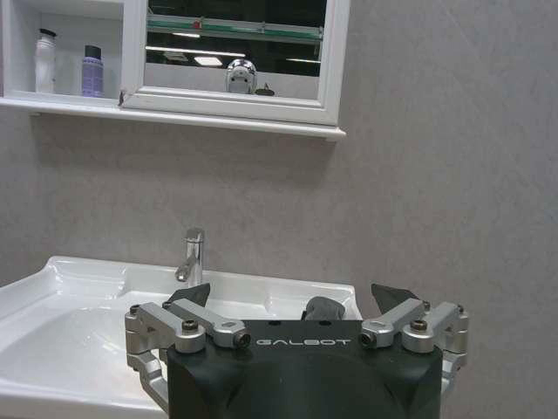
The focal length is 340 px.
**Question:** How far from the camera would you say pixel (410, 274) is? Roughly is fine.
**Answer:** 35 inches.

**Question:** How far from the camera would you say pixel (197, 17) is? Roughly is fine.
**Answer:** 29 inches.

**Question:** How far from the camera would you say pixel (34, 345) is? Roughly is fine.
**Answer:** 26 inches.

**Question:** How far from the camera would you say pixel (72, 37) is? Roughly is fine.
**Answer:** 33 inches.

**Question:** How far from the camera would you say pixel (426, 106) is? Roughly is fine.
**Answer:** 33 inches.

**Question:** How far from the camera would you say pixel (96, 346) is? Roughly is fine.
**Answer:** 29 inches.

